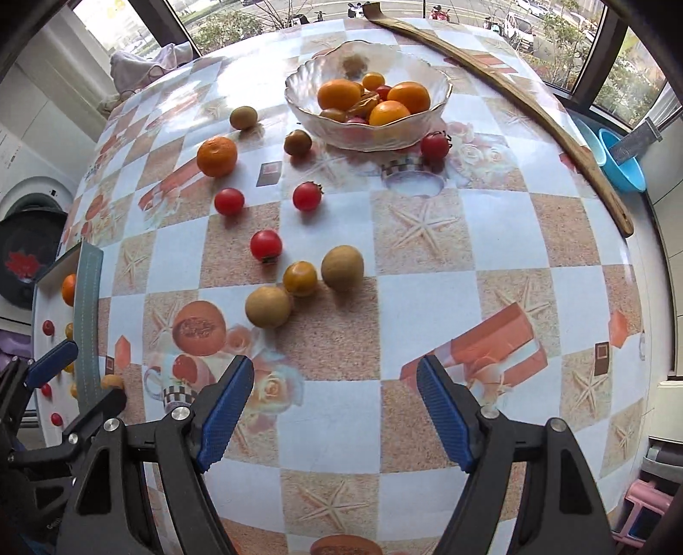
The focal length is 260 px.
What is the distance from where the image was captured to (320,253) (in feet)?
0.570

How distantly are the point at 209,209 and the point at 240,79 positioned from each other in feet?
0.711

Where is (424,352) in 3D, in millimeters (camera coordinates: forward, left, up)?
(148, -50, -44)

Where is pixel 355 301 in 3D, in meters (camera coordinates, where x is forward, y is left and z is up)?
(0.162, -0.008, -0.015)

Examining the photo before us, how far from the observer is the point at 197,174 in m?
0.216

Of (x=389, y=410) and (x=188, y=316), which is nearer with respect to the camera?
(x=389, y=410)

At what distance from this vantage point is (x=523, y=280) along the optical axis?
14.9 centimetres

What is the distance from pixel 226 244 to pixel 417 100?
186 millimetres

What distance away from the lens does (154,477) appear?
140 mm

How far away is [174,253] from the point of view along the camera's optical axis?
194 mm

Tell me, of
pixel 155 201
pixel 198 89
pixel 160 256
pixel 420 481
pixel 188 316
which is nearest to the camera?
pixel 420 481

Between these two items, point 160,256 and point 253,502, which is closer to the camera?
point 253,502

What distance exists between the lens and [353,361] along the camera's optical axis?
15.2 cm

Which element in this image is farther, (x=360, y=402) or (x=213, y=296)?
(x=213, y=296)

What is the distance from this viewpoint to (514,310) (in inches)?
5.72

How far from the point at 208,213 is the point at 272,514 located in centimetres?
24.4

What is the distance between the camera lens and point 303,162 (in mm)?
198

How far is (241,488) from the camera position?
13.5 centimetres

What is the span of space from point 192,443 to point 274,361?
0.334 ft

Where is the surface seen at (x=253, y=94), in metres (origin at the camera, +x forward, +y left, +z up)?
(0.240, 0.099, 0.214)

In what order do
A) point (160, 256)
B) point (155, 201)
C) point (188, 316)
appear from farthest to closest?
point (155, 201) > point (160, 256) > point (188, 316)

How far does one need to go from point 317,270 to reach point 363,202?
58mm
